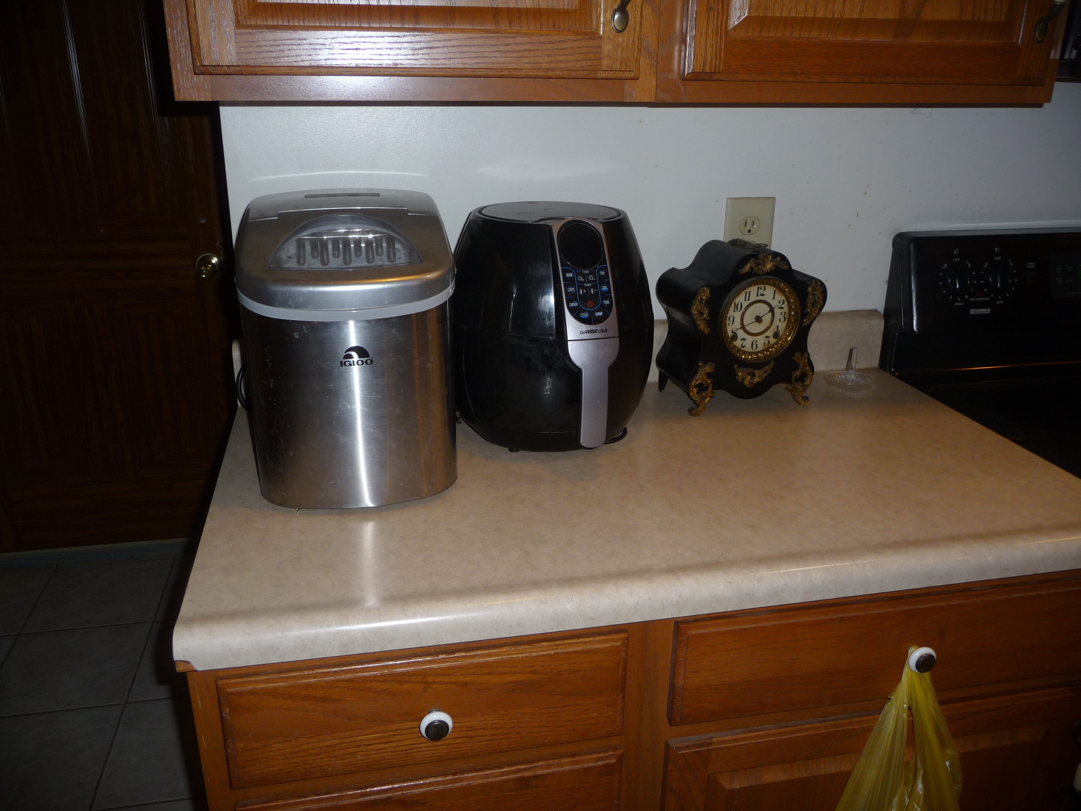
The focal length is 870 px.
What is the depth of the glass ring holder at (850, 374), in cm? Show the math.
Opposite edges: (850, 348), (871, 387)
Real size: about 7.4 cm
Size in the image = sqrt((871 - 850)^2 + (387 - 348)^2) = 44 px
Depth = focal length * real size / size in the image = 870 * 7.4 / 44 = 146.3 cm
